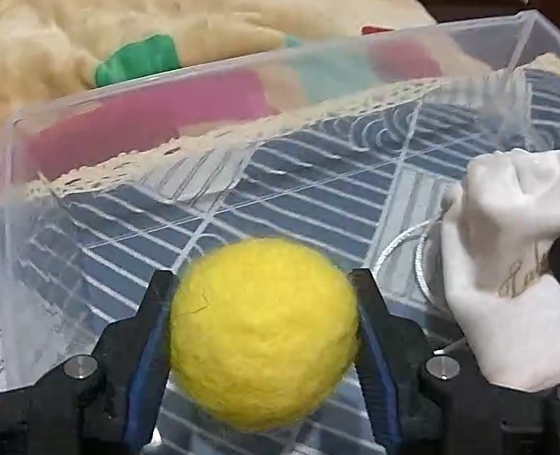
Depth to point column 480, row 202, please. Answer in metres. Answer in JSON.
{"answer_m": 0.149}
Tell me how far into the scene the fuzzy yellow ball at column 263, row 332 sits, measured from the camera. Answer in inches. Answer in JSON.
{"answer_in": 3.6}
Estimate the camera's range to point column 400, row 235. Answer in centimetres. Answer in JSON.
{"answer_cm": 20.3}
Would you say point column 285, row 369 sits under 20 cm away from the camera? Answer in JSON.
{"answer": true}
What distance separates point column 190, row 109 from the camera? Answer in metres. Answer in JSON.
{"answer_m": 0.164}
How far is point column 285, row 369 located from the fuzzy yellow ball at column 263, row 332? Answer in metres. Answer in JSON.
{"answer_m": 0.009}
